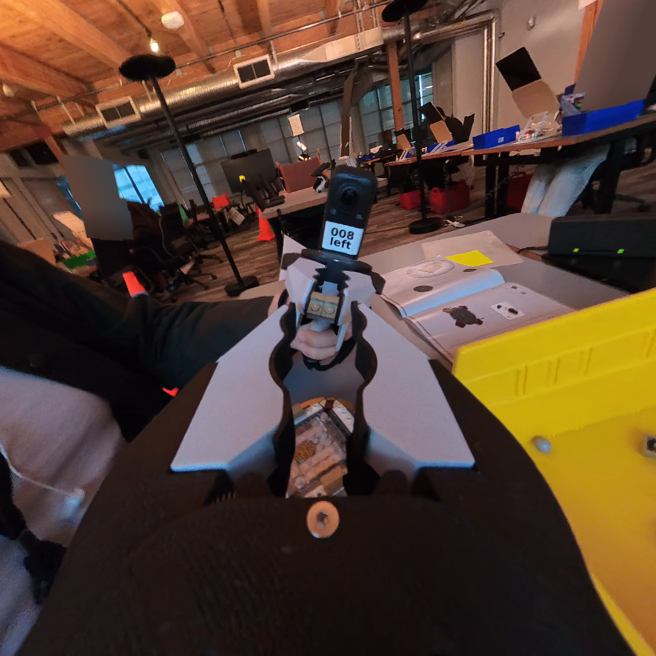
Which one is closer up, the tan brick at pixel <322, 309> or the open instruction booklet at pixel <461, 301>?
The tan brick.
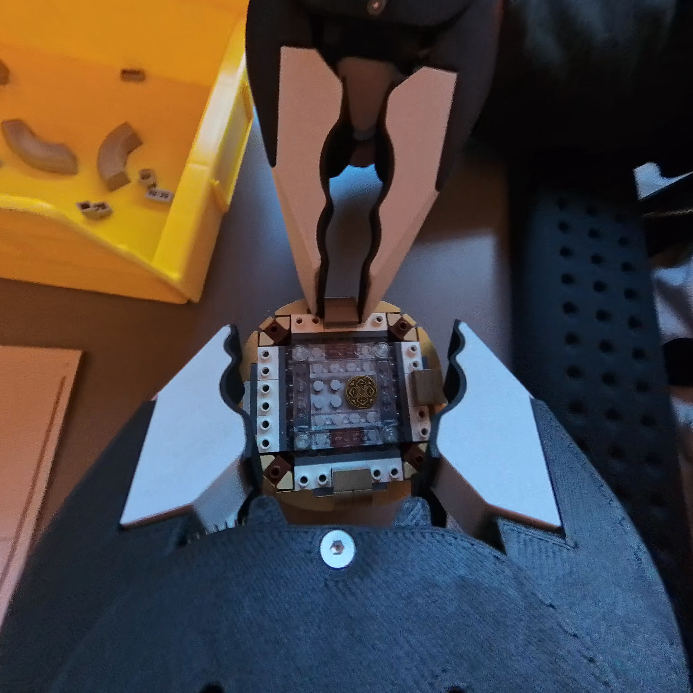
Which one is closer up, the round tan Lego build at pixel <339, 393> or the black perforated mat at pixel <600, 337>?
The round tan Lego build.
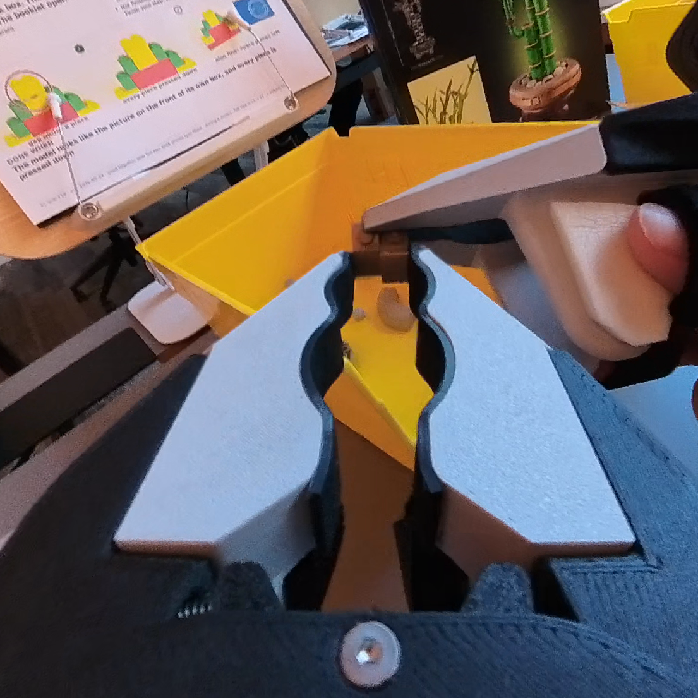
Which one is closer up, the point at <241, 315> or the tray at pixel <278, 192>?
The point at <241, 315>.
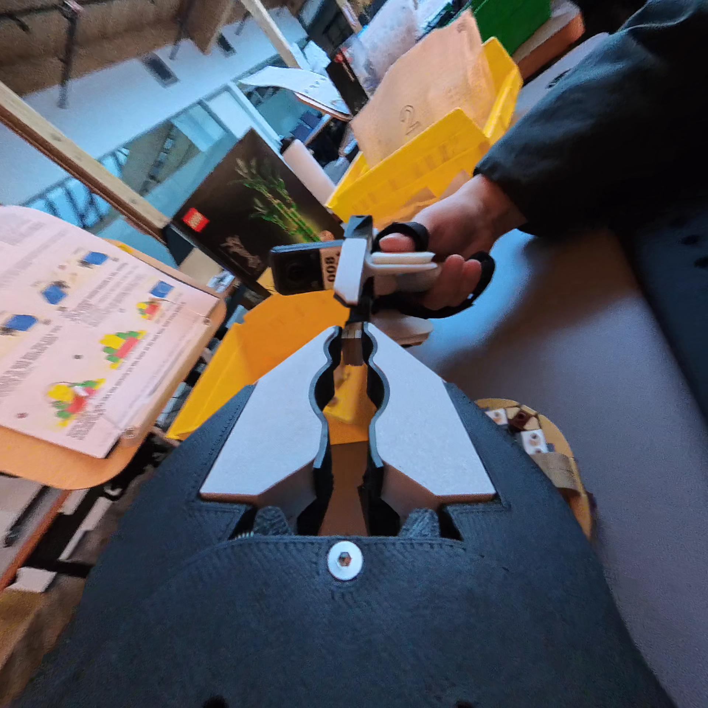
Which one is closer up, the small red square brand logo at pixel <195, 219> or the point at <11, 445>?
The point at <11, 445>.
